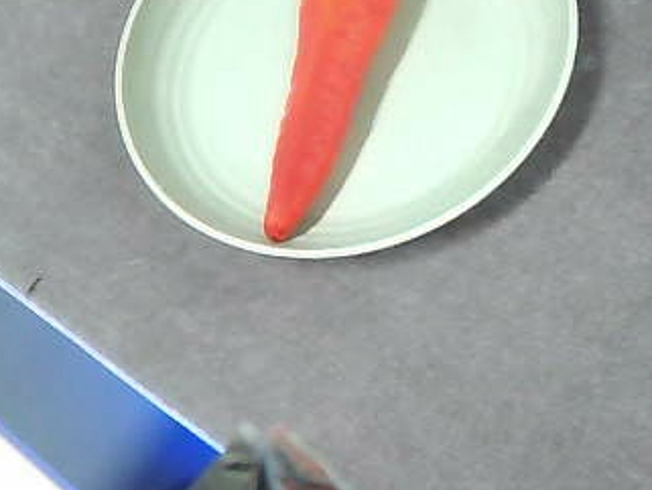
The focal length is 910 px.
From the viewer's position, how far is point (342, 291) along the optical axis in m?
0.385

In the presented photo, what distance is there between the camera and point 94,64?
1.499 feet

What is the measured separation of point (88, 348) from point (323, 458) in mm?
118

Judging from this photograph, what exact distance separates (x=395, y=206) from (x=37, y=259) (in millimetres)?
168

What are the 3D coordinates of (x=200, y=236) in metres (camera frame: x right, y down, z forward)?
(-0.057, -0.004, 0.409)

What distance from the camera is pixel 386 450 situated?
356 mm

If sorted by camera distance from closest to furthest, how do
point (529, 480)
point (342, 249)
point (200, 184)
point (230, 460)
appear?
point (230, 460) < point (529, 480) < point (342, 249) < point (200, 184)

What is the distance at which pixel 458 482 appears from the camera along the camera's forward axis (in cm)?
34.6

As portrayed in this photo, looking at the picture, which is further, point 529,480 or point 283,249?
point 283,249

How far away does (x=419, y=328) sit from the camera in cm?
37.2

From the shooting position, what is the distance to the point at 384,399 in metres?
0.363

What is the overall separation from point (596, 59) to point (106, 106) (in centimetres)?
22.6

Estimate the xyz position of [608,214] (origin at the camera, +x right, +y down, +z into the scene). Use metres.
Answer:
(0.111, -0.012, 0.373)

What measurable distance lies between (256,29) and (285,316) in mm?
145

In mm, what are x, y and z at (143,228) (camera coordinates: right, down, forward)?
(-84, -8, 416)

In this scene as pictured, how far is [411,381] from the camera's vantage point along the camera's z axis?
0.364 meters

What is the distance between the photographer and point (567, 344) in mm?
357

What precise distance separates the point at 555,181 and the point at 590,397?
0.296ft

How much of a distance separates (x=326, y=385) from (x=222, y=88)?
153 mm

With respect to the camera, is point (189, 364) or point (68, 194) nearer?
point (189, 364)

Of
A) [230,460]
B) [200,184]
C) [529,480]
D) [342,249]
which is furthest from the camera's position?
[200,184]

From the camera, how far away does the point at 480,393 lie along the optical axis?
1.169ft
